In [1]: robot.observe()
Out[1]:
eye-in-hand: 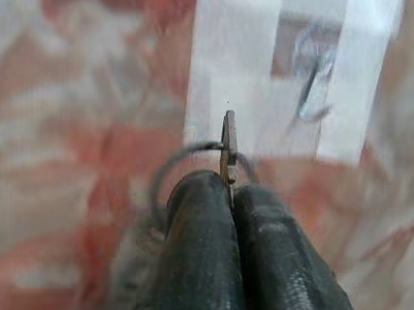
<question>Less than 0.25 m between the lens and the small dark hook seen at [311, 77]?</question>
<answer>yes</answer>
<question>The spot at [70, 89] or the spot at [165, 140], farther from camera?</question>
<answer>the spot at [165, 140]</answer>
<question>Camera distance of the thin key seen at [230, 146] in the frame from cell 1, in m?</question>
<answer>0.125 m</answer>
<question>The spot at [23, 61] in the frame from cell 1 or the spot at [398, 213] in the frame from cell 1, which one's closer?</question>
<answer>the spot at [23, 61] in the frame from cell 1</answer>
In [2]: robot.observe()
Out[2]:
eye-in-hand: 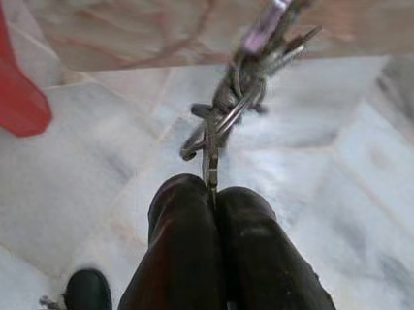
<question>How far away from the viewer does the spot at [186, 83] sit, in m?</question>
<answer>0.693 m</answer>
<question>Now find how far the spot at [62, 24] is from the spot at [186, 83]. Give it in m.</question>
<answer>0.385 m</answer>
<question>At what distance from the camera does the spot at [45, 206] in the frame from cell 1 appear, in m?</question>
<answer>0.123 m</answer>
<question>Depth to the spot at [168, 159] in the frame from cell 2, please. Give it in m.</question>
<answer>0.668 m</answer>
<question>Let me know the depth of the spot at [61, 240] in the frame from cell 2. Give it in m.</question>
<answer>0.628 m</answer>
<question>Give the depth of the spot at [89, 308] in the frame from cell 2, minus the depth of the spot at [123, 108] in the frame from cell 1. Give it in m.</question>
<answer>0.435 m</answer>
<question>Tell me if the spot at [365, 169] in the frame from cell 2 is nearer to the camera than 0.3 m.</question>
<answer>no</answer>
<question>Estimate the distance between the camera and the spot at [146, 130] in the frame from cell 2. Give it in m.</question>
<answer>0.673 m</answer>
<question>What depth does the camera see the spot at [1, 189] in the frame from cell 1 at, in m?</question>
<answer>0.114 m</answer>
